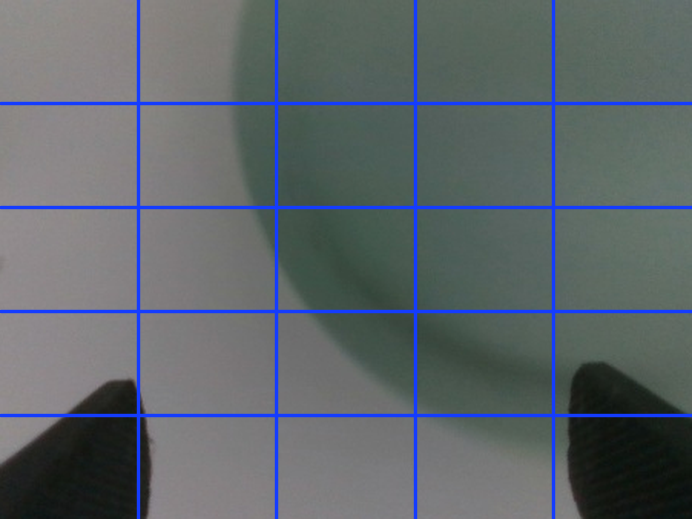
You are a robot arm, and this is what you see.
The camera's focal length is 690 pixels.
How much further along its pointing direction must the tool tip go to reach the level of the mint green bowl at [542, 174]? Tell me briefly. About 0.105 m along the axis.
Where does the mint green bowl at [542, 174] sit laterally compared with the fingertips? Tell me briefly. Probably 0.058 m right.
